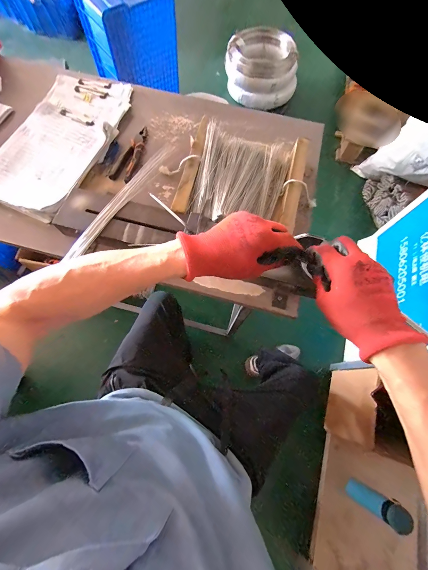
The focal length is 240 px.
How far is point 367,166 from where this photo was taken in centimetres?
135.4

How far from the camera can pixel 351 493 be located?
79.5 centimetres

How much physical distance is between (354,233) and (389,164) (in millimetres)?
378

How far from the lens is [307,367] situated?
3.516 ft

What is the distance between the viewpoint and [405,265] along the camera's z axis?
36.94 inches

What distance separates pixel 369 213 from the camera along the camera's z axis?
4.526ft

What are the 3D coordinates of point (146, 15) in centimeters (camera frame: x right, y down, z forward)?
(-28.7, -115.1, 103.4)

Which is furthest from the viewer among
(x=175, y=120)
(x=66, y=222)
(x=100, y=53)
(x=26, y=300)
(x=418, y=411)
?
(x=100, y=53)

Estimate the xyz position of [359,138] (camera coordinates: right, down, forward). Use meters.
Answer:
(0.815, -0.823, 1.363)

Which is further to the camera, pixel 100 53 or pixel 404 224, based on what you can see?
pixel 100 53

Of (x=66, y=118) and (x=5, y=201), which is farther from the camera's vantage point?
(x=66, y=118)

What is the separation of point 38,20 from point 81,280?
8.022 feet

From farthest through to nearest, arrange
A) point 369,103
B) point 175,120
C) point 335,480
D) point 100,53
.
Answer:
point 369,103
point 100,53
point 335,480
point 175,120

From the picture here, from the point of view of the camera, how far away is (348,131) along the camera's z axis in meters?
1.451

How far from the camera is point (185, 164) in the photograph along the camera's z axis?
55.5cm

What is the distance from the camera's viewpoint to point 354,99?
138.5 cm

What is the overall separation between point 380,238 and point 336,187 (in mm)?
561

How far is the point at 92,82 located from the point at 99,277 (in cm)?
72.9

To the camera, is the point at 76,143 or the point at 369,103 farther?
the point at 369,103

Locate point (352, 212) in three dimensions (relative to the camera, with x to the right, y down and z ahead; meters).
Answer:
(0.840, -0.442, 1.473)

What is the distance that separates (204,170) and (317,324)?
846 mm

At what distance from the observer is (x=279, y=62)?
142.2 centimetres

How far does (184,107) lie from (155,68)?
0.832m
